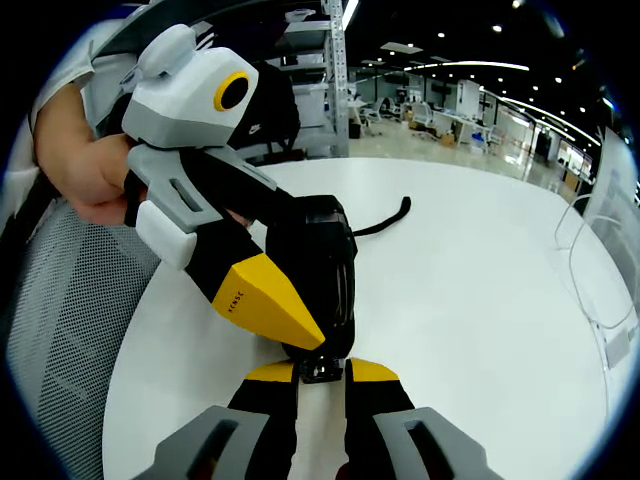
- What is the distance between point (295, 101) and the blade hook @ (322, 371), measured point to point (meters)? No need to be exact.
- approx. 1.13 m
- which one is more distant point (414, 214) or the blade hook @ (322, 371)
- point (414, 214)
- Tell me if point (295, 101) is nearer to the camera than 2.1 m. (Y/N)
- Y
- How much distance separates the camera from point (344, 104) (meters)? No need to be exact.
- approx. 0.70 m
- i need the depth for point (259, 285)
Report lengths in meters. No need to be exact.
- approx. 0.08 m
